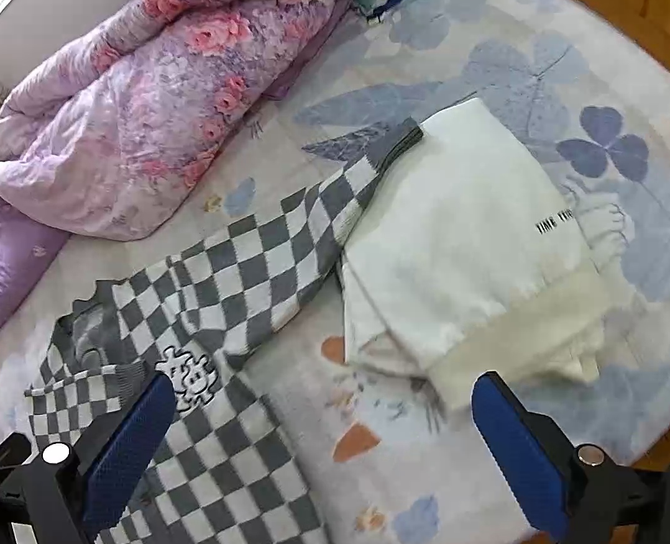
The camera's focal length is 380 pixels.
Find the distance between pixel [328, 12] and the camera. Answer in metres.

0.612

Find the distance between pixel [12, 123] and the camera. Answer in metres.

0.909

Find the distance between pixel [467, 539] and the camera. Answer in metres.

0.369

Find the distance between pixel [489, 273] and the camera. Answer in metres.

0.376

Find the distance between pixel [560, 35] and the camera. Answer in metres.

0.508

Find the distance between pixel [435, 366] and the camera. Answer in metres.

0.394

